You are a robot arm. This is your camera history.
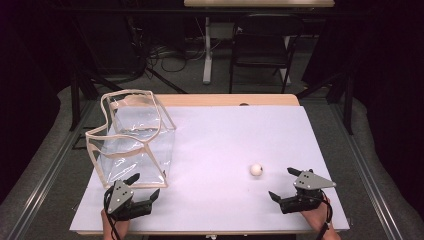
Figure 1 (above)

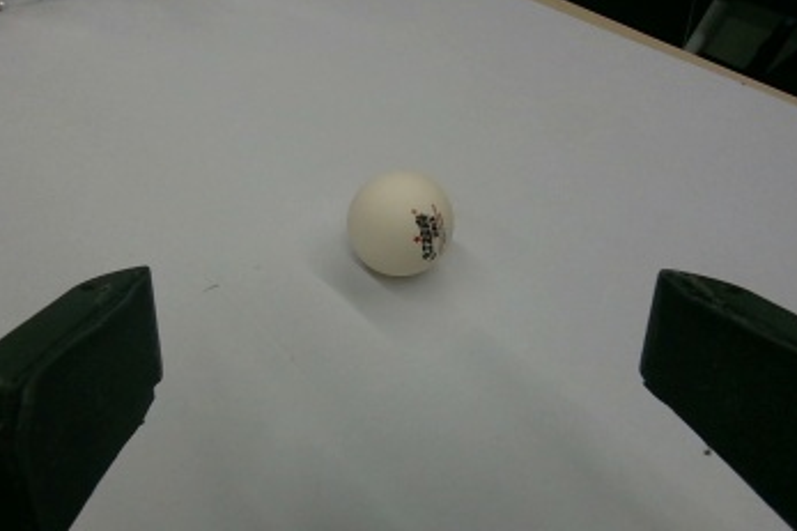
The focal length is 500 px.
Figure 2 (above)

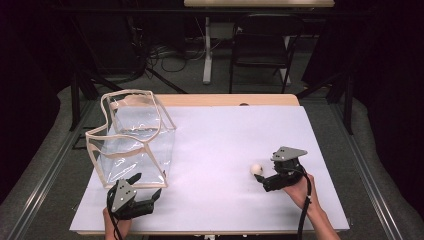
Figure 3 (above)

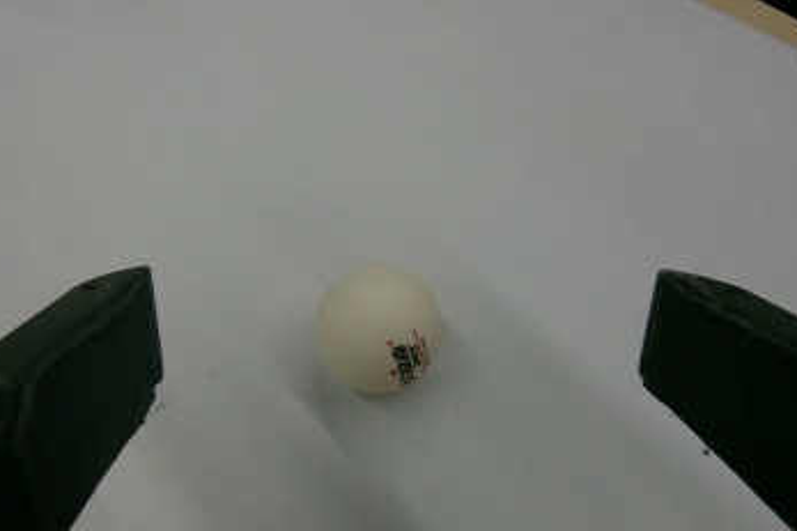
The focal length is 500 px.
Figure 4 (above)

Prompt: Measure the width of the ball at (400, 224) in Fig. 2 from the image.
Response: 38 mm

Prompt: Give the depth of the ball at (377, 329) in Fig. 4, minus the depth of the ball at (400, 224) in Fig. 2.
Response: -30 mm

